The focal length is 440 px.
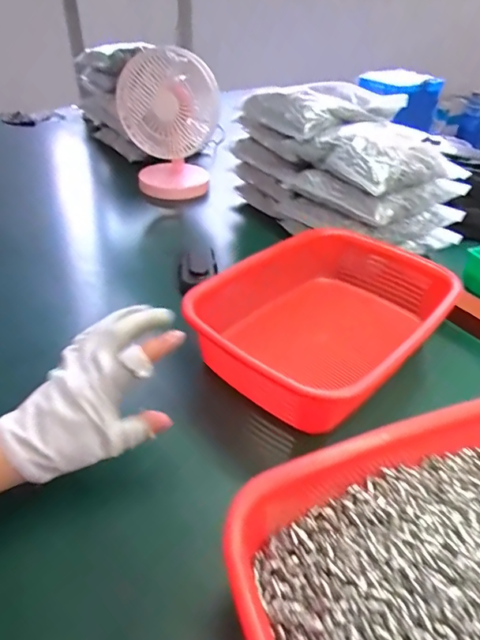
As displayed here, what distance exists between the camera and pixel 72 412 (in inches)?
12.75

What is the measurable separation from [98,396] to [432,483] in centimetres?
25.2

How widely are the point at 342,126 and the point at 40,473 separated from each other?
577 millimetres

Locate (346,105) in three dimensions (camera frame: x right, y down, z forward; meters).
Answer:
(0.159, -0.319, 0.658)

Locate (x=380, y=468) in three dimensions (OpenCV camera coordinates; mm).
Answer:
(105, 111, 331)

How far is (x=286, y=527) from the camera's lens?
30.6 cm

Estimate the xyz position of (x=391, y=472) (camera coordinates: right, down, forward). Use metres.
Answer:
(0.113, 0.114, 0.330)

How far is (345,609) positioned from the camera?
253 mm

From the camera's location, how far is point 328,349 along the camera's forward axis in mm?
513

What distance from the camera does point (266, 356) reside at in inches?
20.45

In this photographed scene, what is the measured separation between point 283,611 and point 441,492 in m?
0.139

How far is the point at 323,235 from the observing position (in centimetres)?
56.7

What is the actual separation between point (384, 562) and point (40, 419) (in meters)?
0.251

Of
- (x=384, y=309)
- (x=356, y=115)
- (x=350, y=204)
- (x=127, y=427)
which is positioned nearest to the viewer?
(x=127, y=427)

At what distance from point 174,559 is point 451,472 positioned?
24.7 cm

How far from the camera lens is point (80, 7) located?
1194mm

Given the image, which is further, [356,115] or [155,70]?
[155,70]

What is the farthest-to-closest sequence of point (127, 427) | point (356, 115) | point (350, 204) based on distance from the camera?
point (356, 115) > point (350, 204) > point (127, 427)

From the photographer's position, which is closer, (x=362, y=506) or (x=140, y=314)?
(x=362, y=506)

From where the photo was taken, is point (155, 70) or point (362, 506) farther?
point (155, 70)

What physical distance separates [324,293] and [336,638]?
354 millimetres

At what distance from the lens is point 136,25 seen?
1.364 metres

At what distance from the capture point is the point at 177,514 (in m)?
0.401
